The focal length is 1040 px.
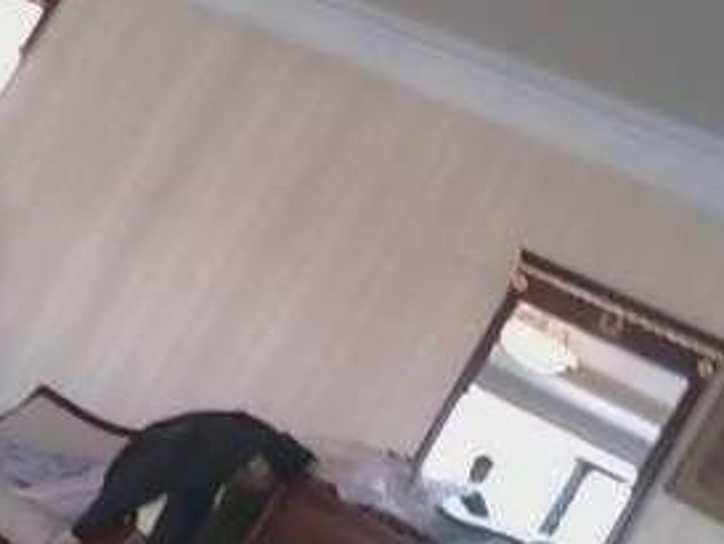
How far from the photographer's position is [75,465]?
3383 millimetres

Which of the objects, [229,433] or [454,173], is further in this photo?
[454,173]

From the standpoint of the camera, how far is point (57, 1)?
4.57 metres

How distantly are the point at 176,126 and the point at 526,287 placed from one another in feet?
5.21

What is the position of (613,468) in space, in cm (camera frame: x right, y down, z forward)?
(80.1, 63.0, 330.5)

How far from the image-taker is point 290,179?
399.9 centimetres

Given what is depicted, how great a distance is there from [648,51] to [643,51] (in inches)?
0.91

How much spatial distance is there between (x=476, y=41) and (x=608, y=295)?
1.06 meters

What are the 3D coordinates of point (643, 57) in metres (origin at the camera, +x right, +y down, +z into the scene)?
(0.863, -0.653, 3.336)

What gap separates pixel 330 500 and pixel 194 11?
225.3 cm

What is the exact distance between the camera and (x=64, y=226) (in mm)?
4201

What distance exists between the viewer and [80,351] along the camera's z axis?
3992mm

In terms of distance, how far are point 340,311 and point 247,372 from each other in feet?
1.34

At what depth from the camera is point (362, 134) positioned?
13.053 ft

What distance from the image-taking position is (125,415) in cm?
385.3

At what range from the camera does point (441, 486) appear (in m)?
3.26

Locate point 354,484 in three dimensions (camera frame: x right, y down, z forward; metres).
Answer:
(-0.024, 0.644, 3.095)

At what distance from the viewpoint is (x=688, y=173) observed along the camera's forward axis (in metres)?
3.61

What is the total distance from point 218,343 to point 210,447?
3.407ft

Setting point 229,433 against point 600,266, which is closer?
point 229,433
